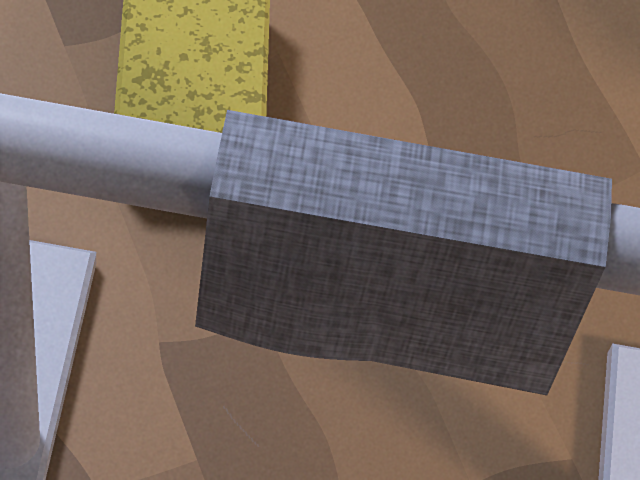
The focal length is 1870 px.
(1) Along the viewing direction, how far away is the surface at column 38, row 301? Round it.
Solution: Around 67 centimetres.
(2) Estimate the distance from the camera to the surface at column 369, row 90. Round it.
Solution: Its depth is about 75 centimetres.
(3) the depth at the surface at column 448, row 263? Round it.
Solution: Its depth is about 48 centimetres.
(4) Check whether the distance from the camera to the surface at column 461, row 322 is below 100 centimetres.
Solution: Yes
(5) Between the surface at column 6, row 397 and the surface at column 264, row 69, which is nearer the lens?
Solution: The surface at column 6, row 397, it seems.
(6) what depth is the surface at column 233, row 7 at
Round it.
Solution: Estimated at 72 centimetres.
(7) What's the 3D distance the surface at column 264, row 69 to the surface at column 6, row 397? Round it.
Solution: Just about 18 centimetres.
